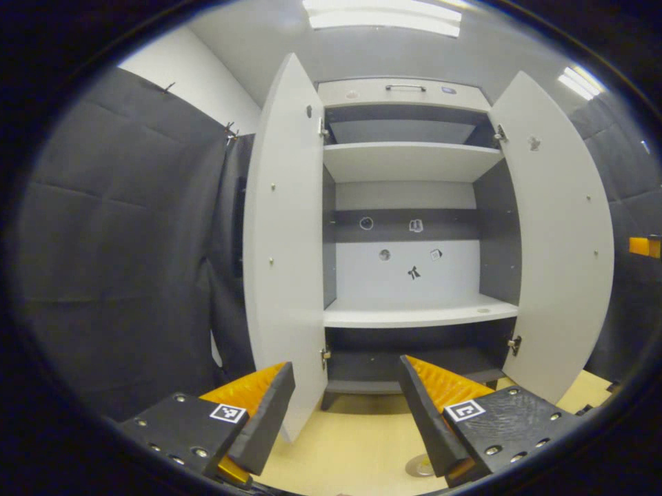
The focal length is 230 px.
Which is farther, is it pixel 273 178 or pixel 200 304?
pixel 200 304

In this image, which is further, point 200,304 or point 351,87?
point 200,304

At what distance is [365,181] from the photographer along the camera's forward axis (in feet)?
2.45

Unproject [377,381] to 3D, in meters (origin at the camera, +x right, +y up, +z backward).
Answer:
(0.114, -0.390, -0.462)

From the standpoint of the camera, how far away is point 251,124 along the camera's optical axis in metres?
1.92

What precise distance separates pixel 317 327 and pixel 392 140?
0.72 metres

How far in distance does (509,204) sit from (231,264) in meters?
1.13

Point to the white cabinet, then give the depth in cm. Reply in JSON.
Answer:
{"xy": [410, 162], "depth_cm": 56.3}

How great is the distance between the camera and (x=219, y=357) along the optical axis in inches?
36.99

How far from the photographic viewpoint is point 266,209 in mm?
242

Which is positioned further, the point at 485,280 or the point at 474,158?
the point at 485,280

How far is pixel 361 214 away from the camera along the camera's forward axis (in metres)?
0.75

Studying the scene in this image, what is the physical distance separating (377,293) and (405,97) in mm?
714

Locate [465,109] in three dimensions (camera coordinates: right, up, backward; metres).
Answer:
(0.370, 0.452, -0.419)

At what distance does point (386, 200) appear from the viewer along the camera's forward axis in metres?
0.74

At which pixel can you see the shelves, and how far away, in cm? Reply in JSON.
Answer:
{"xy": [417, 316], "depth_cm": 46.2}

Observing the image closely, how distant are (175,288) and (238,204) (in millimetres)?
563

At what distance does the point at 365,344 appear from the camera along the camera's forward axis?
694 mm

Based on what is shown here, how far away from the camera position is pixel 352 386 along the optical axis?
0.44 metres

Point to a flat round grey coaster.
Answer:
(417, 467)
